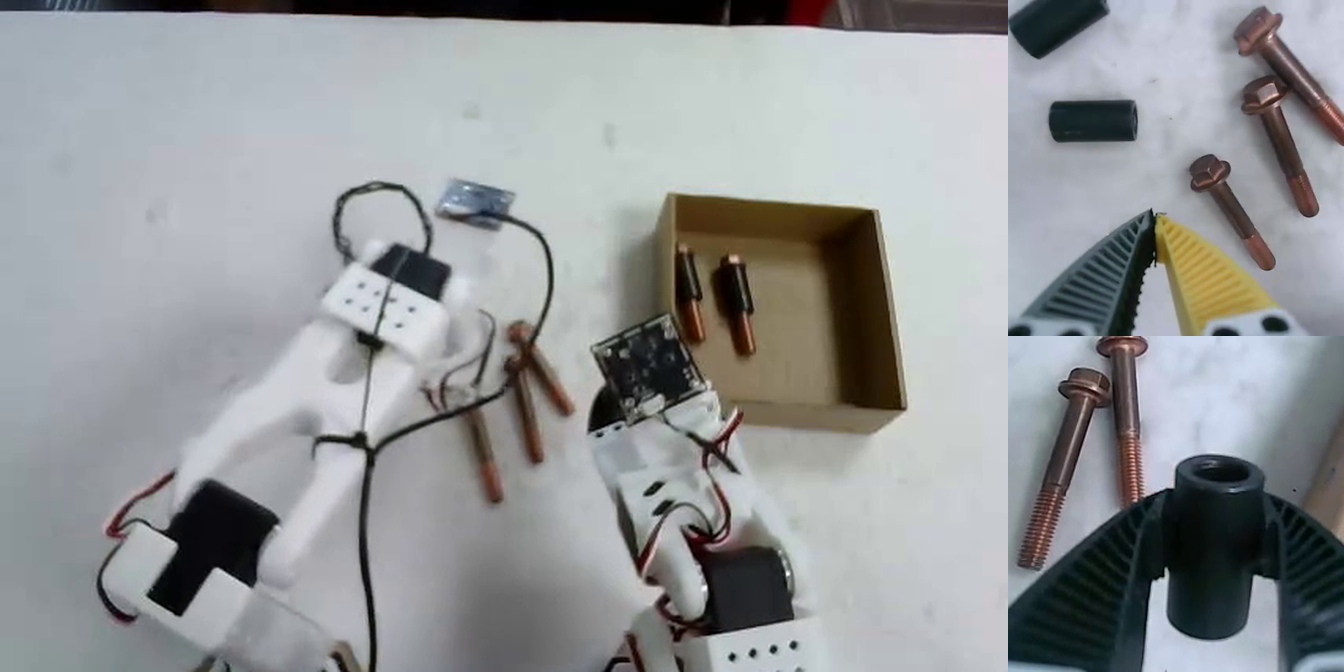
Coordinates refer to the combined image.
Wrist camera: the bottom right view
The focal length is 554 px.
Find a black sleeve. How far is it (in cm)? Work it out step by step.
Position in the image: (1217, 552)
Endpoints: (1210, 639), (1216, 456)
Apparent size = √((1216 − 1210)² + (639 − 456)²) = 183 px
Actual size ≈ 4.2 cm
Depth = focal length × actual size / apparent size = 554 × 4.2 / 183 = 12.7 cm
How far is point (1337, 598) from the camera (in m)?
0.093
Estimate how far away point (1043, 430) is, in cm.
21.5
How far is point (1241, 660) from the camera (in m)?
0.201
